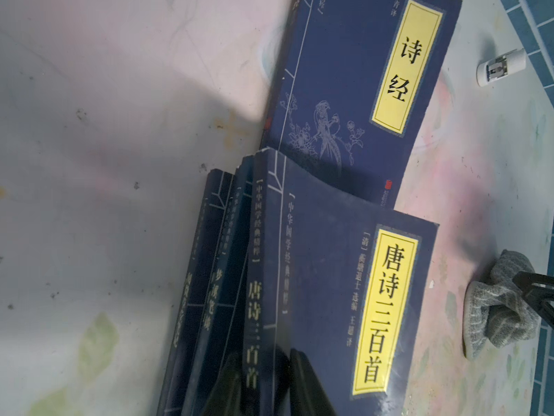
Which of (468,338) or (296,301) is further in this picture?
(468,338)

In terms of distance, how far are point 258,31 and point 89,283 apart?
17.0cm

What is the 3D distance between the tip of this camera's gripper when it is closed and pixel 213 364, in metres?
0.030

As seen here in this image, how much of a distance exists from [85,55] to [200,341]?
136 millimetres

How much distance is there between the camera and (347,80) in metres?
0.184

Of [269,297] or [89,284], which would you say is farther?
[89,284]

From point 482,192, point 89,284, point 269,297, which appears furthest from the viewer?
point 482,192

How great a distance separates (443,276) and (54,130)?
1.246ft

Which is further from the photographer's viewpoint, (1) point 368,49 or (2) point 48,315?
(1) point 368,49

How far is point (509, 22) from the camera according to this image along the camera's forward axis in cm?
38.3

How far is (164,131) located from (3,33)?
0.217 feet

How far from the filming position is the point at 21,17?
97 millimetres

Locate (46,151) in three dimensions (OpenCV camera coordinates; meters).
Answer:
(-0.102, -0.023, 0.099)

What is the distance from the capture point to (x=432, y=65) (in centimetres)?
20.1

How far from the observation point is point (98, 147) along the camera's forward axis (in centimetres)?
11.0

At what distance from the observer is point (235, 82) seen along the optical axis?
0.487 feet

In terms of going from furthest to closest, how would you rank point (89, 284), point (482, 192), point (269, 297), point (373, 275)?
point (482, 192) > point (373, 275) > point (89, 284) > point (269, 297)

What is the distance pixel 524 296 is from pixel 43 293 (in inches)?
16.65

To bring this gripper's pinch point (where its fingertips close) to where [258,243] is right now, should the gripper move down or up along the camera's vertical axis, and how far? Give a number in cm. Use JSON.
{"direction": "up", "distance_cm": 4.3}

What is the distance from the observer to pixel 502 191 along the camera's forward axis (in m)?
0.395

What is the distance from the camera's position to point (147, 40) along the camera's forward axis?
0.122m

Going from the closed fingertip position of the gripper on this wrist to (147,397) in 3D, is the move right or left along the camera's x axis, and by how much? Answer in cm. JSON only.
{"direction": "left", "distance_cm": 6.7}

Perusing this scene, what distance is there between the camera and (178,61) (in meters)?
0.130

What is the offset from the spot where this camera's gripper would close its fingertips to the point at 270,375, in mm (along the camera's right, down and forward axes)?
(3, -2, -15)

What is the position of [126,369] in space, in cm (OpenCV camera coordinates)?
(-8.0, 8.0, 11.4)

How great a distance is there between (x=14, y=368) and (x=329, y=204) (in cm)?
15.8

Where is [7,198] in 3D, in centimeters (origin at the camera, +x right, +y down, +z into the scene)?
(-11.3, -0.4, 9.2)
